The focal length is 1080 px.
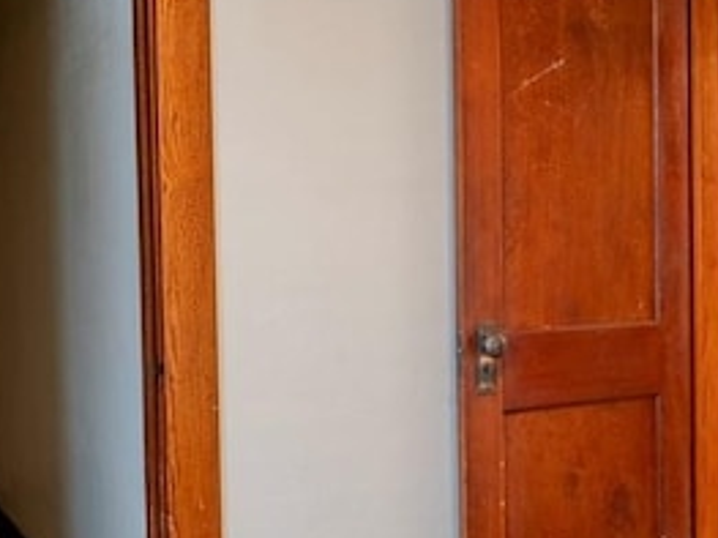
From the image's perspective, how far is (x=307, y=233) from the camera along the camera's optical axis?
97.2 inches

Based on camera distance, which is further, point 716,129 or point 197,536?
point 716,129

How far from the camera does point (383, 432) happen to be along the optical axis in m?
2.55

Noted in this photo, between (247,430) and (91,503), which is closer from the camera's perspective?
(247,430)

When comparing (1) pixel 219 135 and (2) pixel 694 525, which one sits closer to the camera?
(1) pixel 219 135

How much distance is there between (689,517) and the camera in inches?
112

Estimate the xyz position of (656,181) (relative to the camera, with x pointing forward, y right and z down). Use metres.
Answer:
(2.76, 0.78, -0.23)

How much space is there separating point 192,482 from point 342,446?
1.14 ft

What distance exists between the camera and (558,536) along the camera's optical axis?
2663 millimetres

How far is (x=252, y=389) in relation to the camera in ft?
7.97

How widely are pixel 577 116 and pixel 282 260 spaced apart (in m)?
0.83

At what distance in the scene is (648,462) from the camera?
279cm

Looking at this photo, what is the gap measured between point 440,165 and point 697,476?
3.69 ft

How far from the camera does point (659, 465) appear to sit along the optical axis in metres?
2.80

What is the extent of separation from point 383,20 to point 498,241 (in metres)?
0.58

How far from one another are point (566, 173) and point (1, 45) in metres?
2.41

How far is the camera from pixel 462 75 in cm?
251

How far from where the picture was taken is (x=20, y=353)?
4066 mm

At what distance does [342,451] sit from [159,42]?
0.98 metres

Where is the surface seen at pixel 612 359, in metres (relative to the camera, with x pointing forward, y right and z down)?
(2.70, 0.65, 0.23)

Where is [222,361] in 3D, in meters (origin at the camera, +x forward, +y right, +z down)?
(2.40, -0.29, 0.20)
